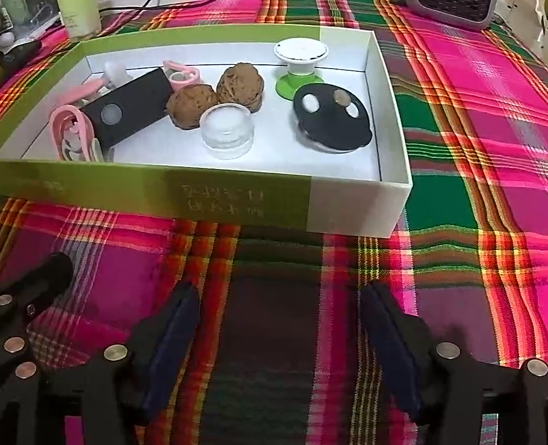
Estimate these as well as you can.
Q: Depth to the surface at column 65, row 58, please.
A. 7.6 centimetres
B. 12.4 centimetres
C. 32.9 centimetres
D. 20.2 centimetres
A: D
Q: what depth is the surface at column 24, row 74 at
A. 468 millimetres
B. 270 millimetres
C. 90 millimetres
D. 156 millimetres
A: B
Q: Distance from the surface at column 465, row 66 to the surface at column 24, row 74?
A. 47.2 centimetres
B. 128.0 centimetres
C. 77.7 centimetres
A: A
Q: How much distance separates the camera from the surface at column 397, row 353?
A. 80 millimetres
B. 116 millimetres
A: A
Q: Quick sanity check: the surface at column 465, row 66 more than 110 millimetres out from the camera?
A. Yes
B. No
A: A
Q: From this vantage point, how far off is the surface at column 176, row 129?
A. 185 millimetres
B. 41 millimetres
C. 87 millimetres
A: A
